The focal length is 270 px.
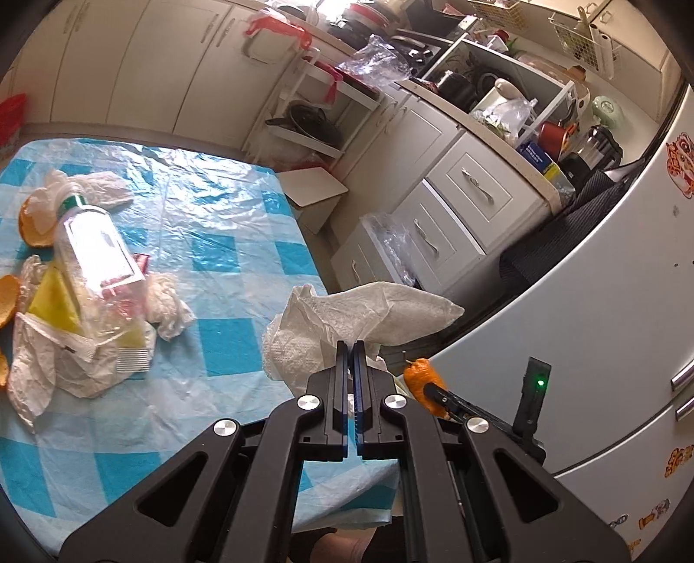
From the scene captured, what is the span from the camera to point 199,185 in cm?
31.7

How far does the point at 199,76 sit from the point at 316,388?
1240 millimetres

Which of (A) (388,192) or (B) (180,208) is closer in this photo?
(B) (180,208)

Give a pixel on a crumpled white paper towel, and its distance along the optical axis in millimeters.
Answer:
(347, 321), 129 millimeters

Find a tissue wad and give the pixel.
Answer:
(166, 305)

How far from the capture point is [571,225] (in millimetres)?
507

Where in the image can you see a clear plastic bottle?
(93, 255)

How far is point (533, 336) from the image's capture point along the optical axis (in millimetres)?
407

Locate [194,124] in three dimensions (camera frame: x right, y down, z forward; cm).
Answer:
(-67.4, -70.5, 90.9)

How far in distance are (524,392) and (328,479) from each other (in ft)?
0.656

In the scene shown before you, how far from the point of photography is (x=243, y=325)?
0.240 m

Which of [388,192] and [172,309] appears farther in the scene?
[388,192]

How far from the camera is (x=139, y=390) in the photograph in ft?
0.474

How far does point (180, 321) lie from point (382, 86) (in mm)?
1096

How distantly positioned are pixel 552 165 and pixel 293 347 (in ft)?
2.867

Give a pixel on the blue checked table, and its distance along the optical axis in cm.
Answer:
[226, 225], 30.7 cm

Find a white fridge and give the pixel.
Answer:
(607, 281)

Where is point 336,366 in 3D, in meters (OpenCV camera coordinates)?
(-0.003, 0.034, 0.103)

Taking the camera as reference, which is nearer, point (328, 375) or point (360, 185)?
point (328, 375)

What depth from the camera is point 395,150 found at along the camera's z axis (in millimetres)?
882

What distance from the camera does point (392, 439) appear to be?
0.066m

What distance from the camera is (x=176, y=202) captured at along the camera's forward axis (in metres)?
0.276
